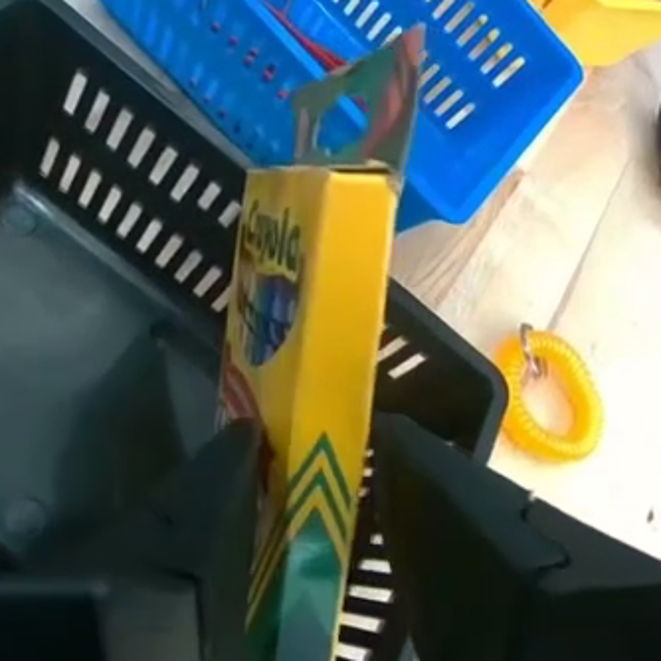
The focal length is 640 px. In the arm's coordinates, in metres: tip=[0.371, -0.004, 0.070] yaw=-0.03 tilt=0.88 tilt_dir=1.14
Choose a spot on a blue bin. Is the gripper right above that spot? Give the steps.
Blue bin: at (194, 16)
Where the gripper would land: (179, 514)
Error right in the image: about -0.018 m, after correcting for the viewing angle (in raw pixels, the point is right of the landing spot)
Error up in the image: about 0.136 m
Image right, in the arm's axes = (cos(yaw), sin(yaw)) = (cos(-0.03), sin(-0.03)) = (1.000, -0.030)
Image up, in the arm's axes = (-sin(yaw), cos(yaw)) = (0.030, 1.000)
Move = error right * image right + error up * image up = -0.018 * (1.000, -0.030) + 0.136 * (0.030, 1.000) = (-0.014, 0.137) m
New position = tip + move = (0.371, -0.004) + (-0.014, 0.137) = (0.357, 0.133) m
Distance to move = sqrt((-0.014)^2 + 0.137^2) = 0.138 m
Lined up (within 0.02 m)? 0.138 >= 0.02, so no
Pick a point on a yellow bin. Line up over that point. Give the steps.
Yellow bin: at (608, 8)
Where the gripper would land: (179, 514)
Error right in the image: about 0.152 m
Error up in the image: about 0.206 m
Image right, in the arm's axes = (cos(yaw), sin(yaw)) = (cos(-0.03), sin(-0.03)) = (1.000, -0.030)
Image up, in the arm's axes = (-sin(yaw), cos(yaw)) = (0.030, 1.000)
Move = error right * image right + error up * image up = 0.152 * (1.000, -0.030) + 0.206 * (0.030, 1.000) = (0.158, 0.201) m
New position = tip + move = (0.371, -0.004) + (0.158, 0.201) = (0.529, 0.197) m
Distance to move = sqrt(0.158^2 + 0.201^2) = 0.256 m
Already lined up (within 0.02 m)? 0.256 >= 0.02, so no
